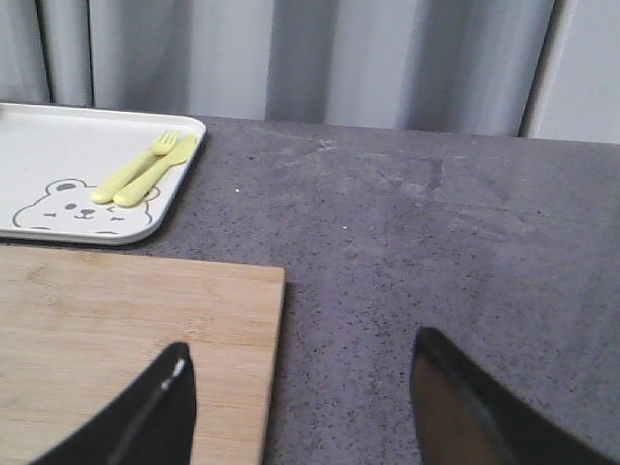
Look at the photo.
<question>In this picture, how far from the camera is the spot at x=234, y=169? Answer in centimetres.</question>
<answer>Its depth is about 59.6 centimetres.</answer>
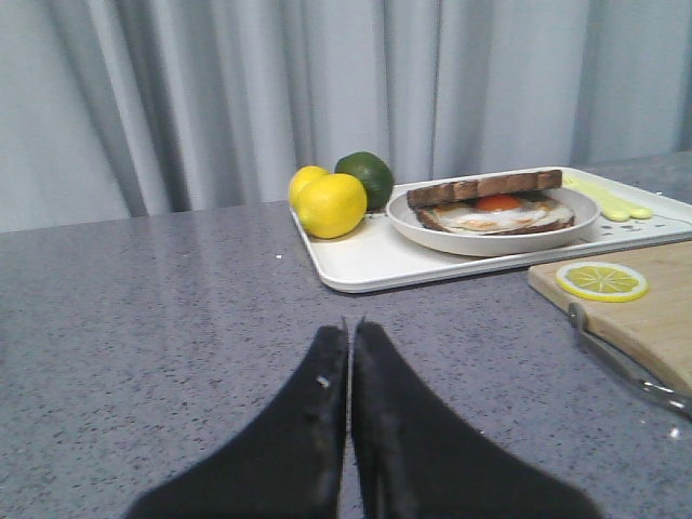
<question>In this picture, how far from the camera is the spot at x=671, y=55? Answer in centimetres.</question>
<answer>Its depth is about 77.6 centimetres.</answer>
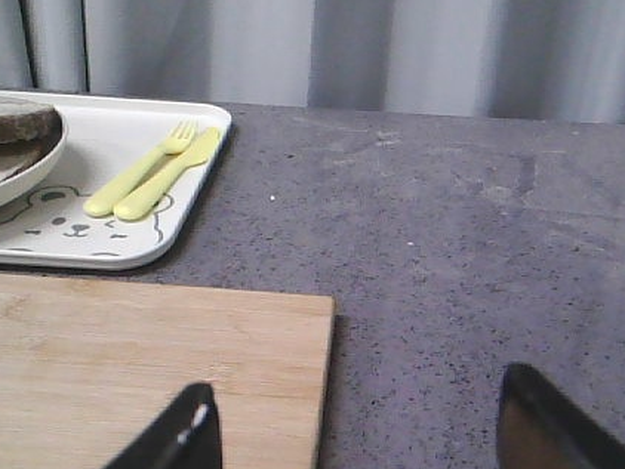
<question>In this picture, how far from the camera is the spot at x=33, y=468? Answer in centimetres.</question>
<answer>Its depth is about 31.7 centimetres.</answer>
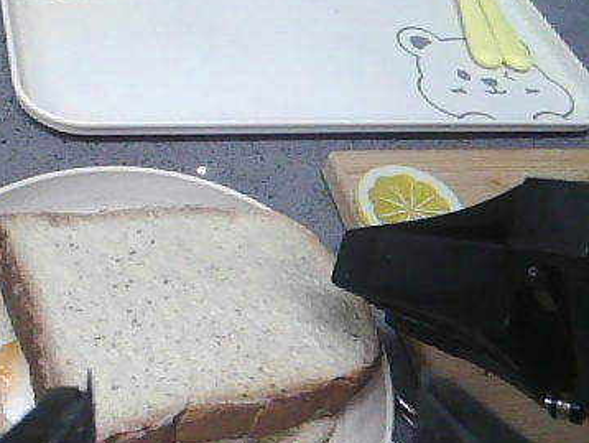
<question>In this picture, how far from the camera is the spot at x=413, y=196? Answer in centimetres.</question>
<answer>Its depth is about 41.8 centimetres.</answer>
